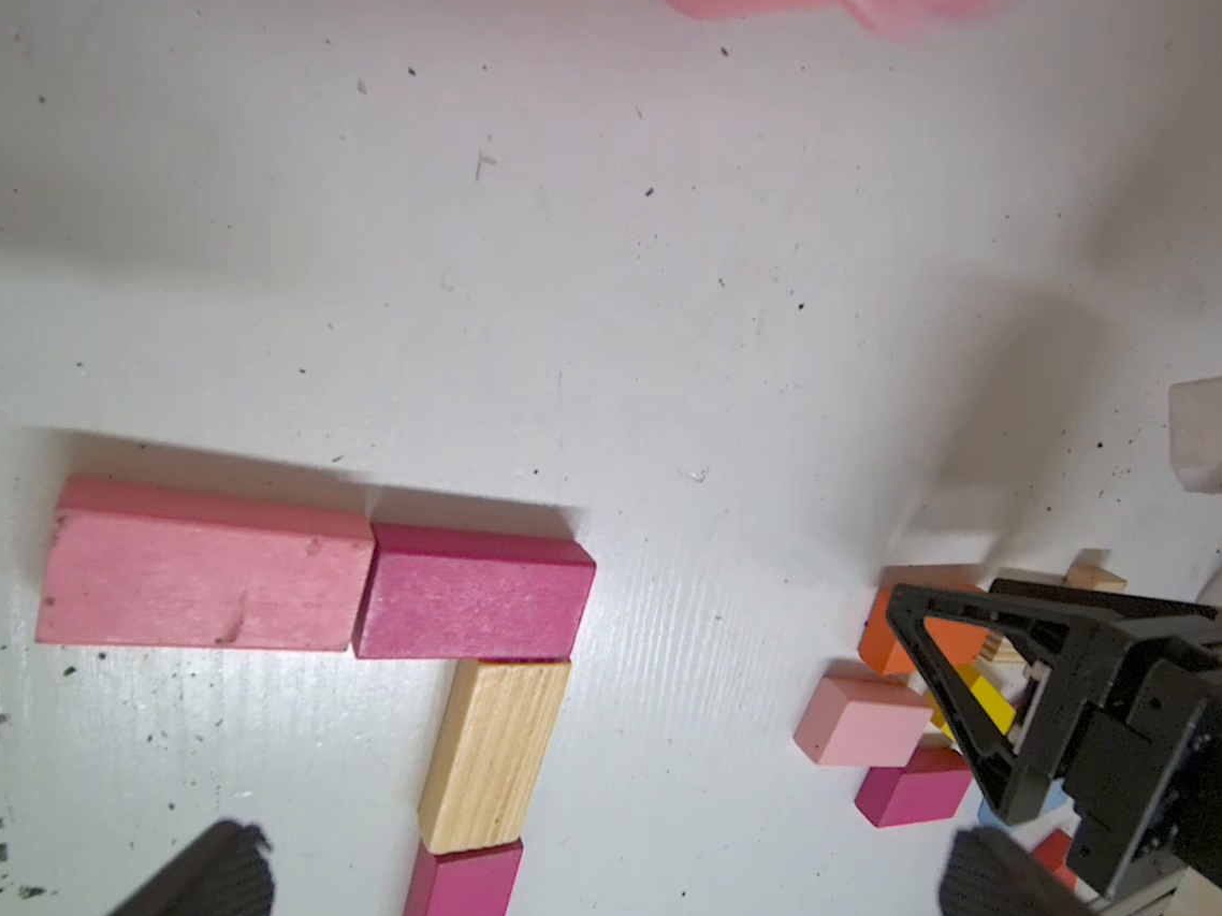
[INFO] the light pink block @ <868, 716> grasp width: 3.4 centimeters
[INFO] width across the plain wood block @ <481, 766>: 3.2 centimeters
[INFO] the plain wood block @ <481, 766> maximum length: 5.9 centimeters
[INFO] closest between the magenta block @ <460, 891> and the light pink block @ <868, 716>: The magenta block
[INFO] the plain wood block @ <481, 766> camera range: 20.5 centimeters
